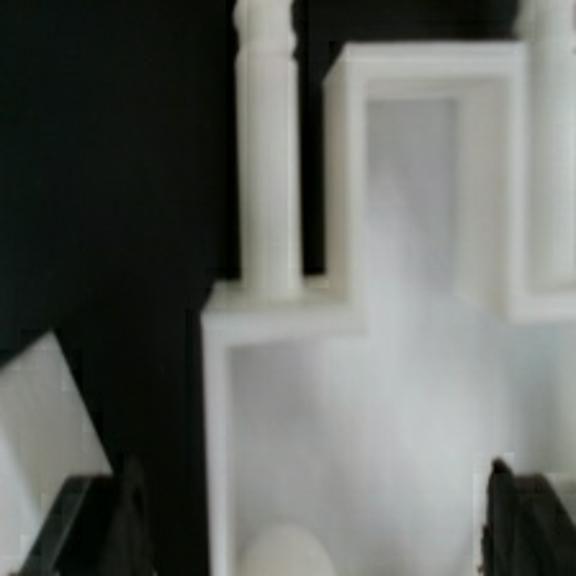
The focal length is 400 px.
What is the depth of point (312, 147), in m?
0.111
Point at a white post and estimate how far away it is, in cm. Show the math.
Pixel: (266, 129)
Opposite edges: (237, 149), (296, 148)
Apparent span = √((296 - 237)² + (149 - 148)²) = 59 px
Real span ≈ 1.4 cm
Distance from the camera = focal length · real span / apparent span = 400 · 1.4 / 59 = 9.5 cm
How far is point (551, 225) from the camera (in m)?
0.101
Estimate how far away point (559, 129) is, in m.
0.100
